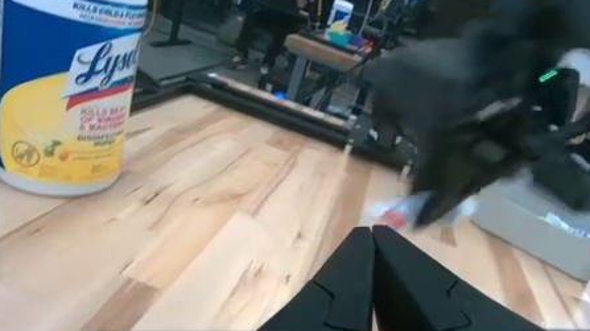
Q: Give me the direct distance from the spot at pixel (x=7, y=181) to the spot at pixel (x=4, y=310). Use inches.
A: 6.1
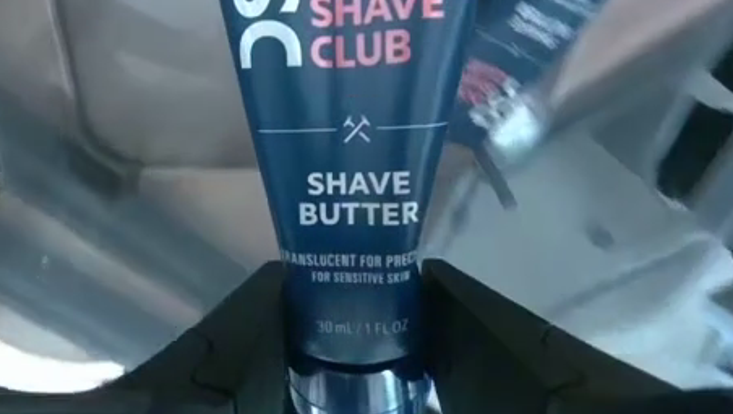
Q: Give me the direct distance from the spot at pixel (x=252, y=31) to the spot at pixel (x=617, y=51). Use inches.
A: 6.4
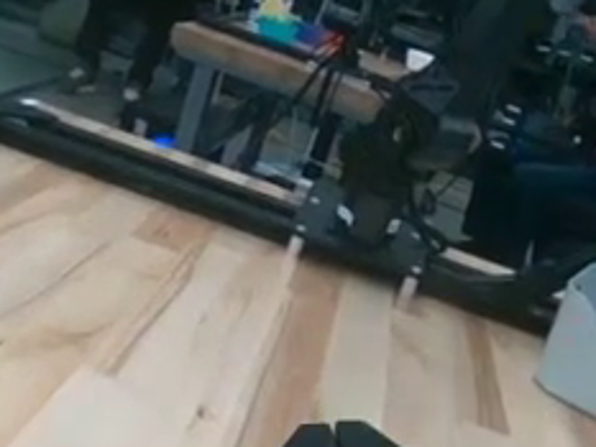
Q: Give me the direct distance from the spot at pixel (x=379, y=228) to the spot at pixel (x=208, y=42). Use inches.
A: 55.8
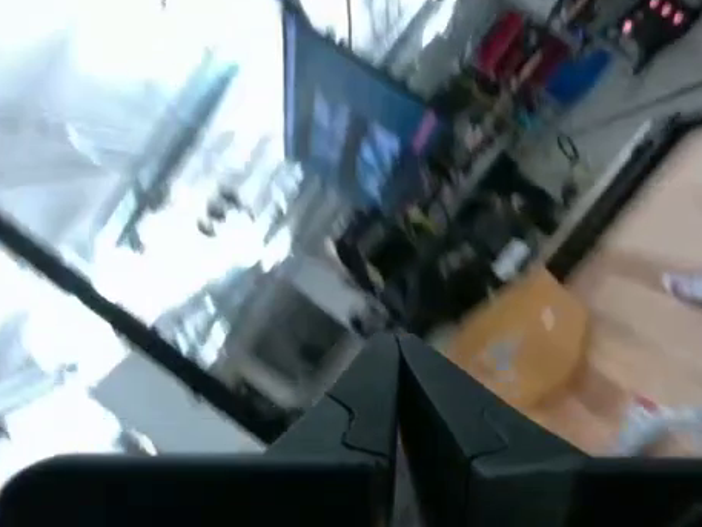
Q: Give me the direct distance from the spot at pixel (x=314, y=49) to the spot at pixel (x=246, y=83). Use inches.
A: 128.1
